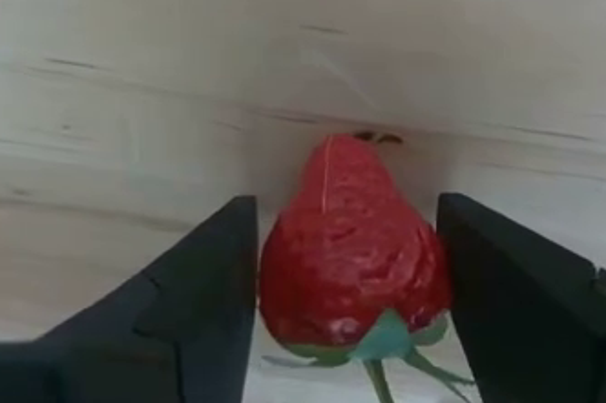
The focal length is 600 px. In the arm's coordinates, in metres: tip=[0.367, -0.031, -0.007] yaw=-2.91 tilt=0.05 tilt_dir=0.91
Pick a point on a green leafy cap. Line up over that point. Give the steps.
Green leafy cap: pixel (386, 338)
Spot straight below the gripper: (350, 216)
Error right in the picture ≈ 0.005 m
Error up in the picture ≈ -0.006 m
Picture right, in the arm's axes = (cos(yaw), sin(yaw)) = (cos(-2.91), sin(-2.91)) = (-0.973, -0.230)
Picture up, in the arm's axes = (-sin(yaw), cos(yaw)) = (0.230, -0.973)
Move = error right × picture right + error up × picture up = 0.005 × (-0.973, -0.230) + (-0.006) × (0.230, -0.973) = (-0.006, 0.005) m
New position = tip + move = (0.367, -0.031) + (-0.006, 0.005) = (0.361, -0.026) m
Distance to move = √((-0.006)² + 0.005²) = 0.008 m
Lined up to begin with (within 0.02 m)? 0.008 < 0.02, so yes
